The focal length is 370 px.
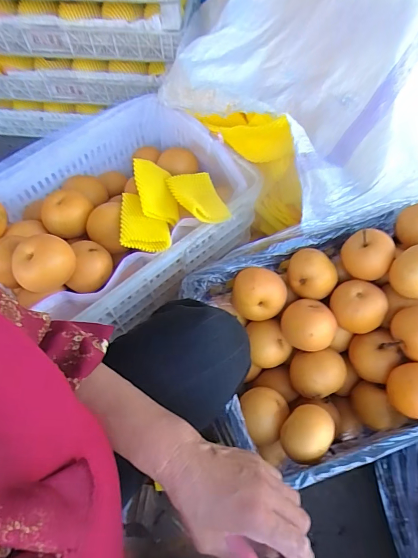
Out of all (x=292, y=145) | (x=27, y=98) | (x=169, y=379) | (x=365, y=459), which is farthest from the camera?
(x=27, y=98)

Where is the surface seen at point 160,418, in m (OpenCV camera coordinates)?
(-0.045, 0.127, 0.338)

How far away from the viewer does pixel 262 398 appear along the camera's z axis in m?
0.582

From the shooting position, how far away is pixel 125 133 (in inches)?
30.73

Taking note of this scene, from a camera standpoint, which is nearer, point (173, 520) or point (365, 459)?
point (365, 459)

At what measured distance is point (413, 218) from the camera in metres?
0.633

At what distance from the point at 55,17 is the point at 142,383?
30.17 inches

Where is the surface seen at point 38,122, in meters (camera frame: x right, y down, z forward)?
(-0.458, -0.422, 0.991)

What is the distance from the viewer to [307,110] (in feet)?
2.325

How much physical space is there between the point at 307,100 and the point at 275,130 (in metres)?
0.148

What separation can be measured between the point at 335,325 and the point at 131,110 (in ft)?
1.892

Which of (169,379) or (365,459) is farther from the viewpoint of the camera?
(365,459)

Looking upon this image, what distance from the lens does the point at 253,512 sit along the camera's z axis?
284 millimetres

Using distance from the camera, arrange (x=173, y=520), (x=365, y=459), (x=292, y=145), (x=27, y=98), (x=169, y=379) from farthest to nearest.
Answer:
(x=27, y=98)
(x=173, y=520)
(x=292, y=145)
(x=365, y=459)
(x=169, y=379)

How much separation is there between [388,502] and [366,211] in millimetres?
496

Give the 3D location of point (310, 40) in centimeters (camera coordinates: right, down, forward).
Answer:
(19.3, -45.3, 70.2)

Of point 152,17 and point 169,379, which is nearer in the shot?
point 169,379

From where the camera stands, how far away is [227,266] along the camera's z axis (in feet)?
2.024

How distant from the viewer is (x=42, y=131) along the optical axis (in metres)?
1.015

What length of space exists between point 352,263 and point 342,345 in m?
0.145

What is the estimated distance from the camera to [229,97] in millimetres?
644

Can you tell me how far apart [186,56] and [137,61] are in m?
0.178

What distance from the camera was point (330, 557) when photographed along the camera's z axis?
0.673 meters
